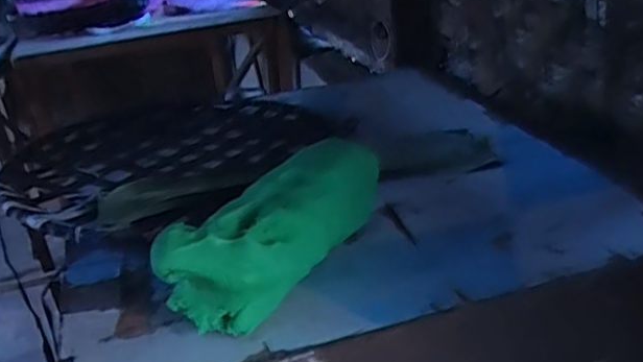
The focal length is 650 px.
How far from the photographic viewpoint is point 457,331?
47.8cm

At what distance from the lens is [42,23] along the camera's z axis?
188.7 cm

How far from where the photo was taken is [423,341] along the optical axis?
47.4 centimetres

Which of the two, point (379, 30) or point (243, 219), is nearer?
point (243, 219)

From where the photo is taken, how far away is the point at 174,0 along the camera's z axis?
2112mm

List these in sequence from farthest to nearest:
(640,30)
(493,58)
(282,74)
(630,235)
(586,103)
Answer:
1. (282,74)
2. (493,58)
3. (586,103)
4. (640,30)
5. (630,235)

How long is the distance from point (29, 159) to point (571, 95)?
0.755m

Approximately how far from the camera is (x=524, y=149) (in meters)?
0.714

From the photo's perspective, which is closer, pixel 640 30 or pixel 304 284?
pixel 304 284

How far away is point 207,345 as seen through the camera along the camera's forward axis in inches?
17.85

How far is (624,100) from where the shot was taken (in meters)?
0.863

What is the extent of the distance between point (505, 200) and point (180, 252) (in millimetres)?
325

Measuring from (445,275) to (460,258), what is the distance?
1.16 inches

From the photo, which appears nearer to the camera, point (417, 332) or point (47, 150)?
point (417, 332)

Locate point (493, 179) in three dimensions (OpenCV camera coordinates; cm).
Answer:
(17.3, -0.1, 65.2)

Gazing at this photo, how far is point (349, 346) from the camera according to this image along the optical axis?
1.496 ft

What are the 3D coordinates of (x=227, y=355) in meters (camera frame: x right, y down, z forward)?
(-0.065, 0.120, 0.446)

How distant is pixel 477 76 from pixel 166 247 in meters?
0.942

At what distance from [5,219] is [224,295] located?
0.320 meters

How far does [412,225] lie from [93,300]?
0.917ft

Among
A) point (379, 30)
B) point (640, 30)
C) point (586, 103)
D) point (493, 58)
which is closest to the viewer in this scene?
point (640, 30)

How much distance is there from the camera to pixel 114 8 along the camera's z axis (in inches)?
72.39

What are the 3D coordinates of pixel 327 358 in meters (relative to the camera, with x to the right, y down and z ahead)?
(0.004, 0.124, 0.454)
